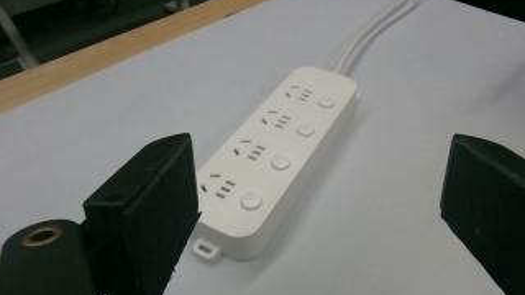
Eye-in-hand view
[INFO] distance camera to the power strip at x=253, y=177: 0.27 m
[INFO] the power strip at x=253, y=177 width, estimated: 0.08 m
